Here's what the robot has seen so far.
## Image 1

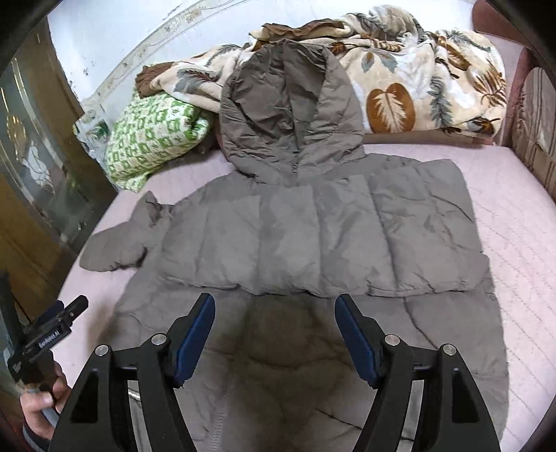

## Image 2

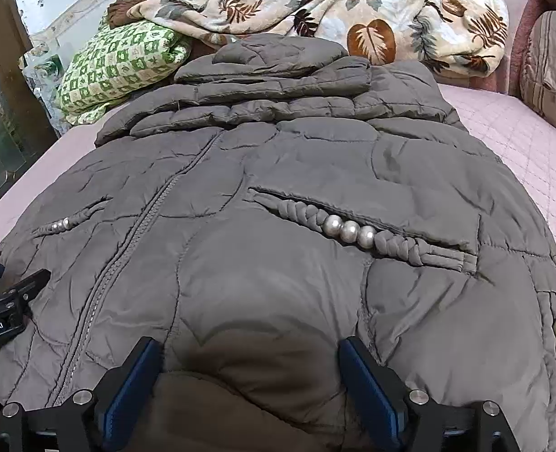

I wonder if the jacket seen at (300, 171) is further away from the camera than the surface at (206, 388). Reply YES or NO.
YES

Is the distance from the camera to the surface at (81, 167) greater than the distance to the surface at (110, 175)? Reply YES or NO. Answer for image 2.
YES

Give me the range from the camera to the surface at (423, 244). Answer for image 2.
12.1 centimeters

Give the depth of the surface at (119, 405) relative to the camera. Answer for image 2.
5.8 centimeters

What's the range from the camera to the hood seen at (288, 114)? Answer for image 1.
37.4 centimeters

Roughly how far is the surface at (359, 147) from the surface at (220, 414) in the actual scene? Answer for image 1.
41.6 centimeters

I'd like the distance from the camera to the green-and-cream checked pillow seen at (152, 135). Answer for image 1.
45.6 centimeters

